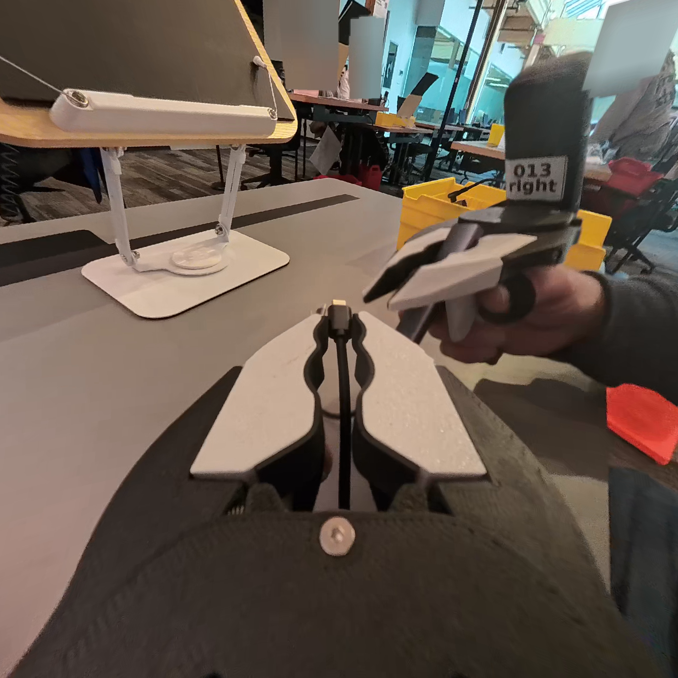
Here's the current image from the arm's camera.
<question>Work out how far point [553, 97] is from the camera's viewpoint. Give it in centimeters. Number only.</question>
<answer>16.5</answer>
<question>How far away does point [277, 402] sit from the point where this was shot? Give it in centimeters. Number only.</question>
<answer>8.0</answer>
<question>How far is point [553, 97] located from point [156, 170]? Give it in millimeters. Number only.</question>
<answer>4198</answer>
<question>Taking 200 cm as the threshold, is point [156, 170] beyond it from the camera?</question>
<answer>Yes.</answer>
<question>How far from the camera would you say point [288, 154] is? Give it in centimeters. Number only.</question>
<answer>452.5</answer>
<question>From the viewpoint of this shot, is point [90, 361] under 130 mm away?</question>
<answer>No.</answer>
